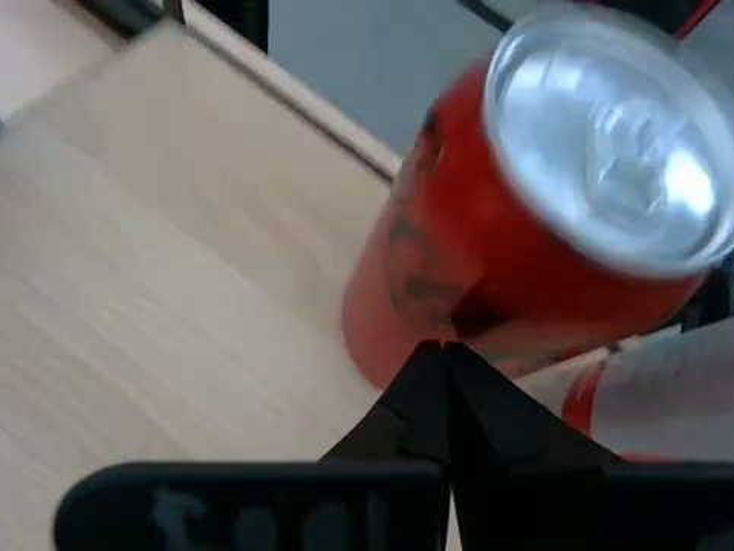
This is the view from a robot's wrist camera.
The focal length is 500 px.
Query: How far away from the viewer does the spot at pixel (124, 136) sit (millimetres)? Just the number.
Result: 199
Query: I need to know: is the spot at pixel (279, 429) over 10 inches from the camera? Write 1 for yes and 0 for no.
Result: 0
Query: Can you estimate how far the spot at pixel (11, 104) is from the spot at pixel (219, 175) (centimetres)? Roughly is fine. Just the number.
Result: 12
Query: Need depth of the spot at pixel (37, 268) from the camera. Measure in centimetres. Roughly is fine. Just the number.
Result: 18
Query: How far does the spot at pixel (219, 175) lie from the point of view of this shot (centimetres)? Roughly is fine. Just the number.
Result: 20
